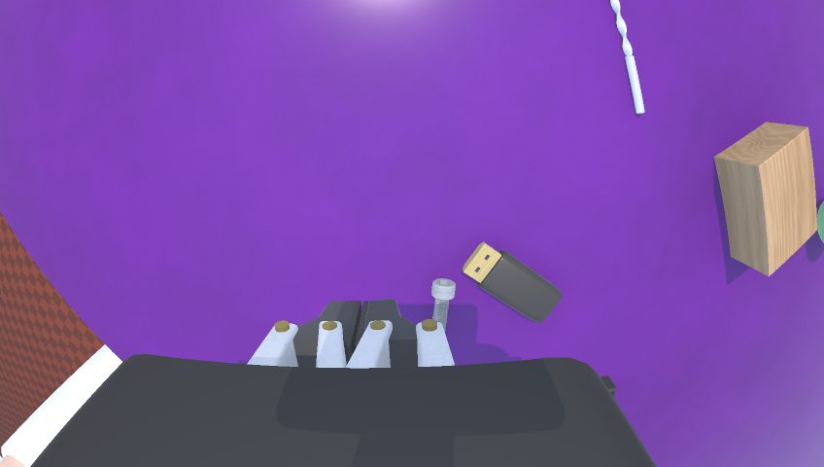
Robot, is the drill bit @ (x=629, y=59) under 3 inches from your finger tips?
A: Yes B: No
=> B
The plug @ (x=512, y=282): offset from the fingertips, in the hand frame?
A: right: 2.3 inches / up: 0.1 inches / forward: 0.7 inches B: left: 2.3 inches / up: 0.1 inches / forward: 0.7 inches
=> A
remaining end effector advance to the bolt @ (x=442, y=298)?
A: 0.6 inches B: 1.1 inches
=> A
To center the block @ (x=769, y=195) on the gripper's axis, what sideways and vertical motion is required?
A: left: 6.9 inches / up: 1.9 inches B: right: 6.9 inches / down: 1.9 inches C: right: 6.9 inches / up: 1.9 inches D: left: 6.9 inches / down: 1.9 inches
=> C
